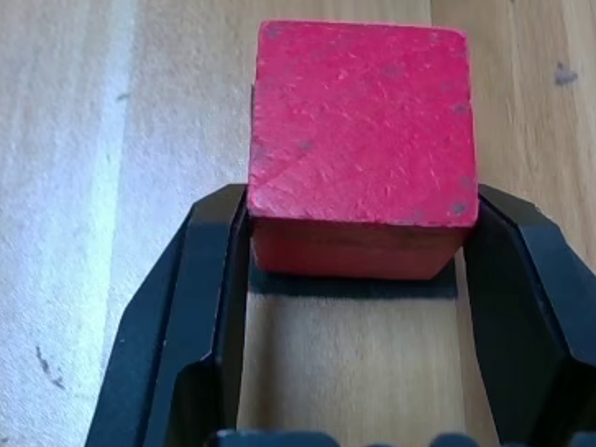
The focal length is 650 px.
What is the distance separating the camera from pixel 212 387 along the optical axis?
85 mm

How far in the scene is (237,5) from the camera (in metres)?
0.174

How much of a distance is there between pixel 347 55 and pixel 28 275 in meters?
0.088

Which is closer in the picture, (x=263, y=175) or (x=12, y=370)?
(x=263, y=175)

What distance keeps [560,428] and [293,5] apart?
0.128 meters

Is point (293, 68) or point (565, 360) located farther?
point (293, 68)

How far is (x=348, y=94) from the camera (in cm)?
11.9

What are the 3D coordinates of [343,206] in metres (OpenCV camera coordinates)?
(0.008, -0.003, 0.112)

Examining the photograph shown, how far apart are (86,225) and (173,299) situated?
73 mm

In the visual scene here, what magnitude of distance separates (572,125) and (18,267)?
142 mm

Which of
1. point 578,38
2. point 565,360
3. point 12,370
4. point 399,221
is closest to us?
point 565,360

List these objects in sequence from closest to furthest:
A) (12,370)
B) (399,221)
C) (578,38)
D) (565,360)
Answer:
(565,360) < (399,221) < (12,370) < (578,38)

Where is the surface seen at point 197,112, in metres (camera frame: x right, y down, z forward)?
(-0.025, -0.028, 0.164)

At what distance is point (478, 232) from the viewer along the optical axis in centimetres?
11.8

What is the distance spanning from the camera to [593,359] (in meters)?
0.083

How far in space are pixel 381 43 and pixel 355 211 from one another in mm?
34

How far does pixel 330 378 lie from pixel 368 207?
0.051 metres

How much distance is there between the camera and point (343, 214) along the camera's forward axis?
11.2cm

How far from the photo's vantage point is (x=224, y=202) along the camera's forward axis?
0.114m

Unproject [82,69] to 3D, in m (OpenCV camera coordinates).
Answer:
(-0.056, -0.040, 0.165)

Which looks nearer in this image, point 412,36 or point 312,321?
point 412,36

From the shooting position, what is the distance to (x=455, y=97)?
0.119m

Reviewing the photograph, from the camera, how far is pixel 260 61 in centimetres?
12.0
